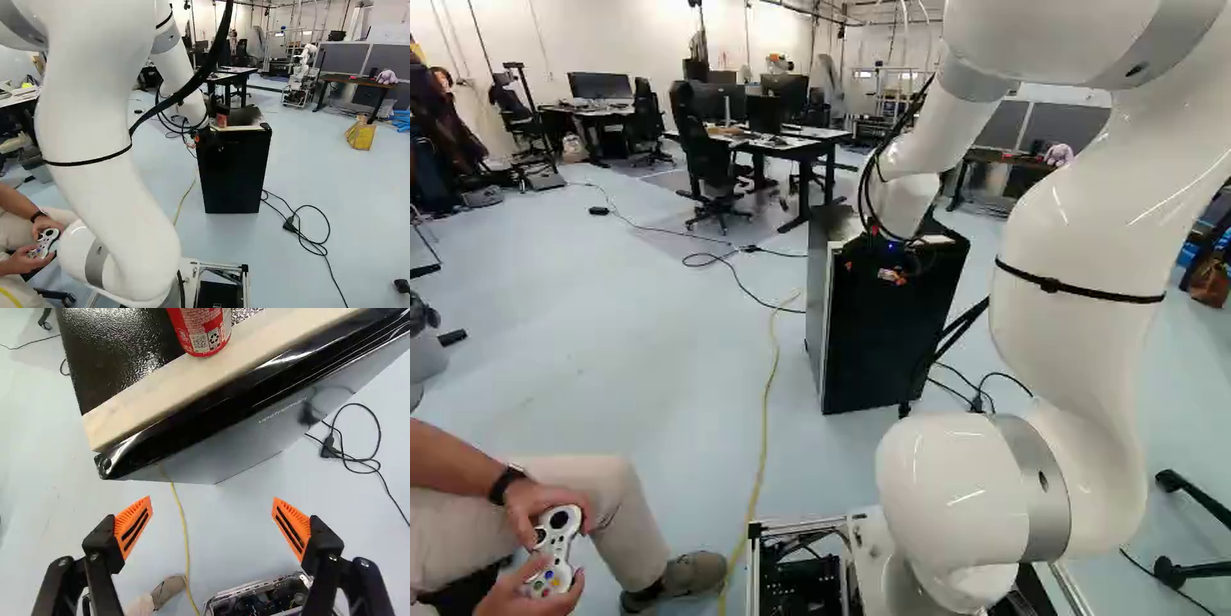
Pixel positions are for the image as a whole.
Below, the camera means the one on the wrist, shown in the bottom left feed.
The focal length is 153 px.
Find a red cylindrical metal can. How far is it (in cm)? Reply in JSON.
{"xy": [201, 327], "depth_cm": 13.2}
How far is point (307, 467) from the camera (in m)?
0.884
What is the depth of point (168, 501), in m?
0.969
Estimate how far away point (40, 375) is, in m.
1.286
